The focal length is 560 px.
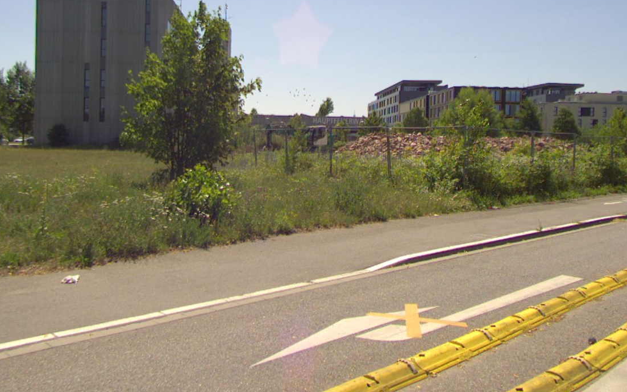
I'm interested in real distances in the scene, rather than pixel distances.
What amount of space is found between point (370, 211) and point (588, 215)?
5439 mm

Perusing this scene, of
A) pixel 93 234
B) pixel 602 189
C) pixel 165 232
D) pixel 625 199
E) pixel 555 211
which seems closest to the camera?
pixel 93 234

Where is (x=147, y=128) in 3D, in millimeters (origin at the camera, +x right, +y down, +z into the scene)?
(-4701, -1830, 15482)

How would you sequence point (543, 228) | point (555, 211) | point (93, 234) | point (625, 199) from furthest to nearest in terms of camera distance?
point (625, 199) > point (555, 211) > point (543, 228) > point (93, 234)

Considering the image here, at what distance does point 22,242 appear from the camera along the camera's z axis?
703 centimetres

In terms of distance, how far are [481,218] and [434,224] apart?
1.72 meters

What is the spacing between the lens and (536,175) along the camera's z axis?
17.3 metres

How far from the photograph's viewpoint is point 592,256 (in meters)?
8.66

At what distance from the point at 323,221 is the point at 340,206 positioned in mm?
1018

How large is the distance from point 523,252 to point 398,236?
183 cm

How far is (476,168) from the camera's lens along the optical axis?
14957 mm

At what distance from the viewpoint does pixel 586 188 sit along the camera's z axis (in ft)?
62.3

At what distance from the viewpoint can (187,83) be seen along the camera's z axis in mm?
17262

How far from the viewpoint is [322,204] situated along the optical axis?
11.3 meters

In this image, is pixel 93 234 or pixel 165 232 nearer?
pixel 93 234

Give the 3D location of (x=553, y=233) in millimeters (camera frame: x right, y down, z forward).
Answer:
(4409, 641, 11042)

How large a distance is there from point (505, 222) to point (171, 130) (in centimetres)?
947

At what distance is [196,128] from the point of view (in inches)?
609

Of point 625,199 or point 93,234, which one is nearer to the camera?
point 93,234

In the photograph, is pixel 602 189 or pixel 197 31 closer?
pixel 197 31

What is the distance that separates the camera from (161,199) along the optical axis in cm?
861

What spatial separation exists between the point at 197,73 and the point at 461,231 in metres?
10.6

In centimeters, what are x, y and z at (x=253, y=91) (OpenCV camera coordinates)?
(-178, -297, 1649)
